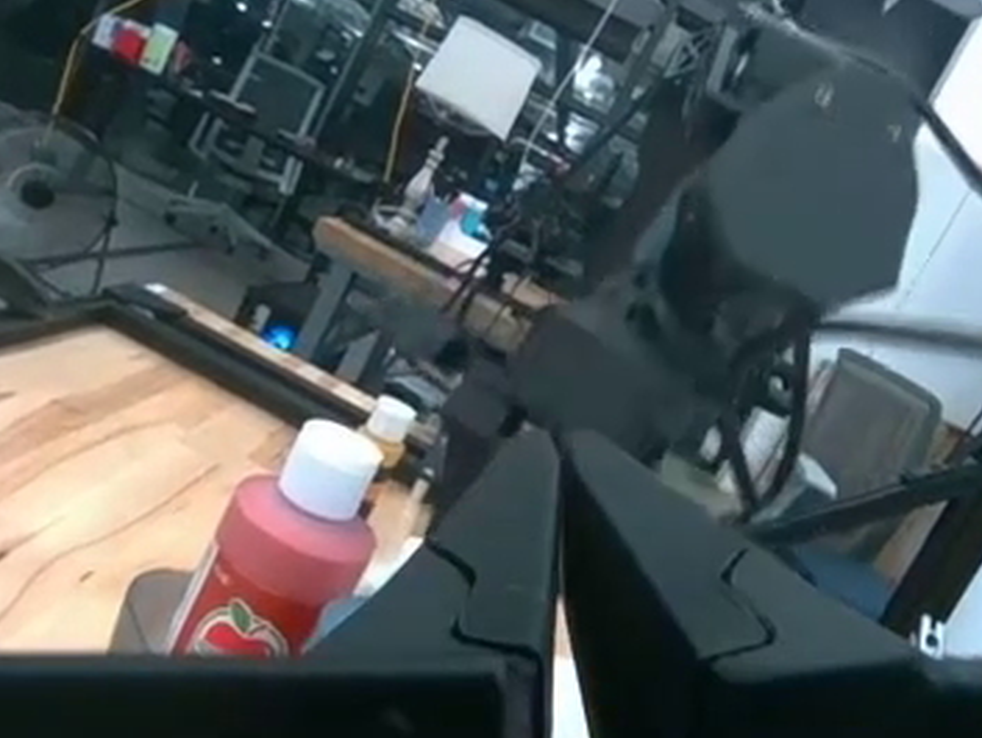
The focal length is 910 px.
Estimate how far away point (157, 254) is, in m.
3.60
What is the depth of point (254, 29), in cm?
388.0
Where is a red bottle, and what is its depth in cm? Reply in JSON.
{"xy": [282, 566], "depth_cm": 26.2}
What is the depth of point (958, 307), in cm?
361.3
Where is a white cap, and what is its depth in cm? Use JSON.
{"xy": [332, 458], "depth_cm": 27.7}
